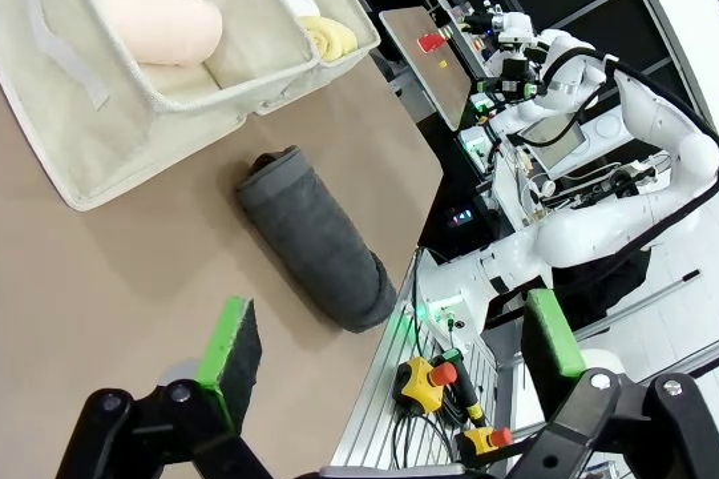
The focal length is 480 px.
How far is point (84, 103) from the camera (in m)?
0.296
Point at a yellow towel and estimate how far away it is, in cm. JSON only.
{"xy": [334, 39], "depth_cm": 60.1}
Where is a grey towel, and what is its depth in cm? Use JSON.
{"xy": [316, 257], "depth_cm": 47.5}
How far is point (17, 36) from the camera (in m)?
0.288
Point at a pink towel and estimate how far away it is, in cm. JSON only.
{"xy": [161, 25], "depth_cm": 41.5}
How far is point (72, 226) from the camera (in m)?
0.310
